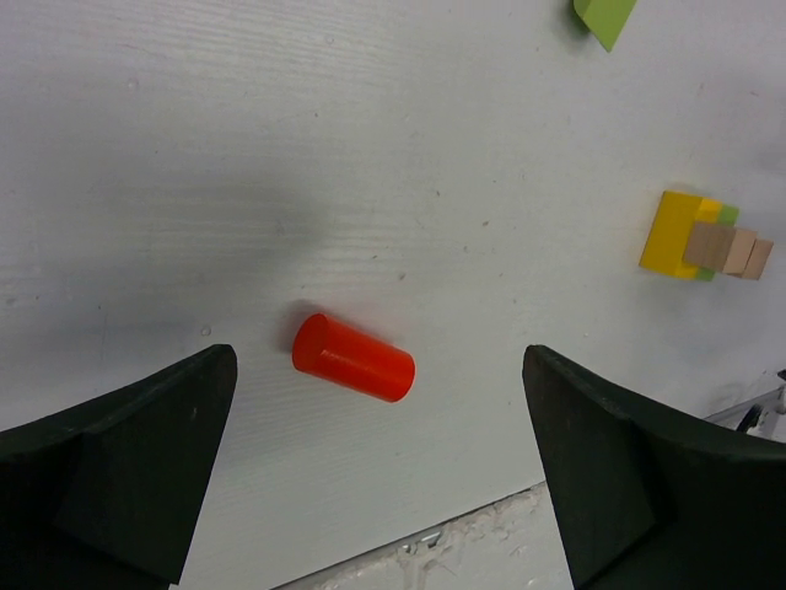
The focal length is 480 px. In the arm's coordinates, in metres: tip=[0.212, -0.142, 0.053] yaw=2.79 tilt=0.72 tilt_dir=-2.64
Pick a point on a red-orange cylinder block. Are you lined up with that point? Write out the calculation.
Red-orange cylinder block: pixel (332, 350)
Spot straight below the gripper: (319, 328)
Offset right in the picture ≈ 0.003 m
Offset up in the picture ≈ -0.008 m
Picture right, in the arm's axes = (cos(yaw), sin(yaw)) = (cos(2.79), sin(2.79)) = (-0.939, 0.344)
Picture up, in the arm's axes = (-sin(yaw), cos(yaw)) = (-0.344, -0.939)
Move = offset right · picture right + offset up · picture up = 0.003 · (-0.939, 0.344) + (-0.008) · (-0.344, -0.939) = (0.000, 0.009) m
Target = tip + move = (0.212, -0.142) + (0.000, 0.009) = (0.212, -0.133) m
Distance to move = √(0.000² + 0.009²) = 0.009 m
Lined up (within 0.02 m)? 0.009 < 0.02, so yes
